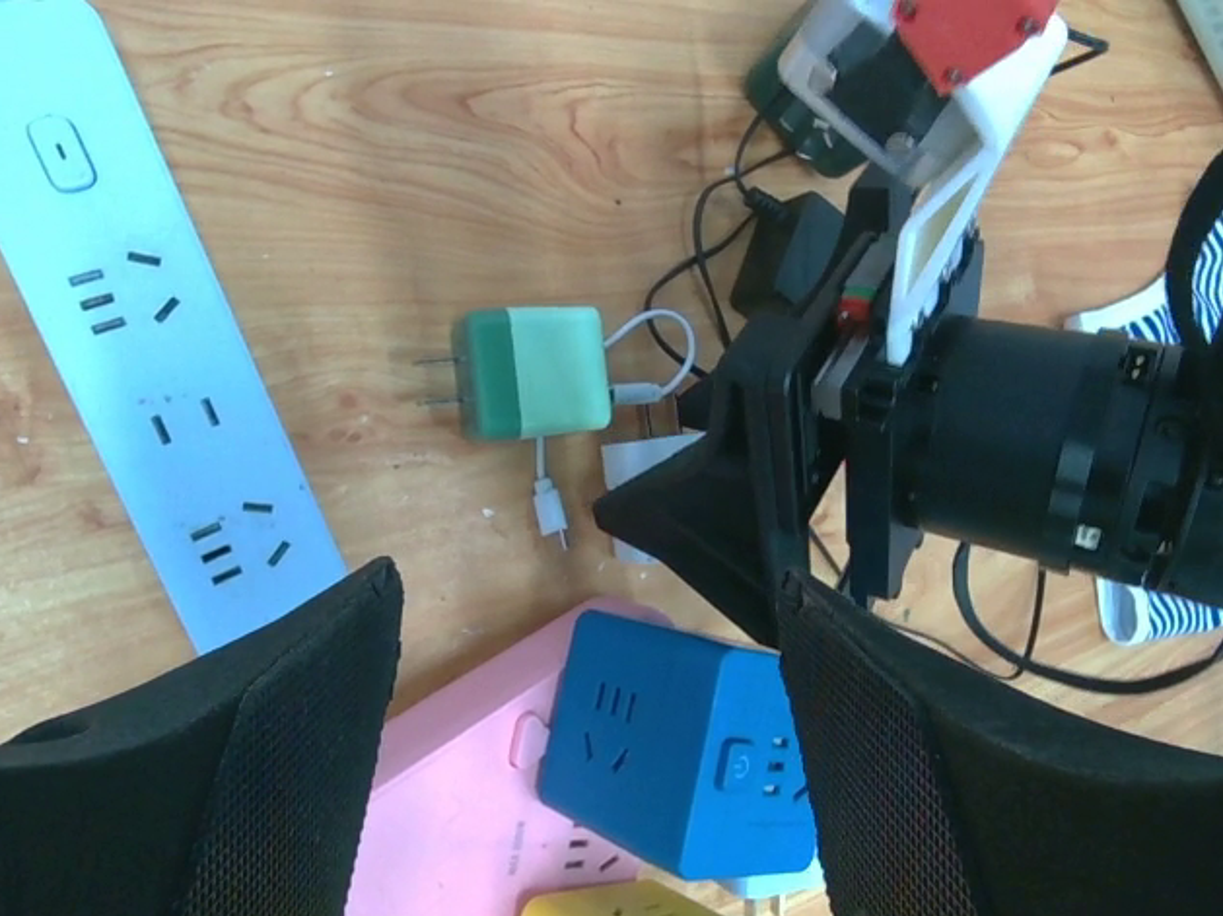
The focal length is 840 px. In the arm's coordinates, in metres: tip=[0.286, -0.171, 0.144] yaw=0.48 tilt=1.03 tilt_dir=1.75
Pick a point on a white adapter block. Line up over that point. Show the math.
White adapter block: at (14, 63)
Spot straight below the gripper: (398, 559)
Gap right in the picture ≈ -0.107 m
Gap up in the picture ≈ 0.119 m
Picture right, in the arm's axes = (cos(yaw), sin(yaw)) = (cos(0.48), sin(0.48)) = (0.887, 0.462)
Picture up, in the arm's axes = (-sin(yaw), cos(yaw)) = (-0.462, 0.887)
Move = gap right × picture right + gap up × picture up = -0.107 × (0.887, 0.462) + 0.119 × (-0.462, 0.887) = (-0.150, 0.056) m
New position = tip + move = (0.286, -0.171) + (-0.150, 0.056) = (0.136, -0.115) m
Distance to move = √((-0.150)² + 0.056²) = 0.160 m
Already lined up (within 0.02 m)? 0.160 ≥ 0.02, so no
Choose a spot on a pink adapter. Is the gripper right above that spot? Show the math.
Pink adapter: at (467, 850)
Spot straight below the gripper: (398, 559)
Gap right in the picture ≈ 0.013 m
Gap up in the picture ≈ -0.080 m
Picture right, in the arm's axes = (cos(yaw), sin(yaw)) = (cos(0.48), sin(0.48)) = (0.887, 0.462)
Picture up, in the arm's axes = (-sin(yaw), cos(yaw)) = (-0.462, 0.887)
Move = gap right × picture right + gap up × picture up = 0.013 × (0.887, 0.462) + (-0.080) × (-0.462, 0.887) = (0.048, -0.065) m
New position = tip + move = (0.286, -0.171) + (0.048, -0.065) = (0.334, -0.236) m
Distance to move = √(0.048² + (-0.065)²) = 0.081 m
Lined up (within 0.02 m)? 0.081 ≥ 0.02, so no
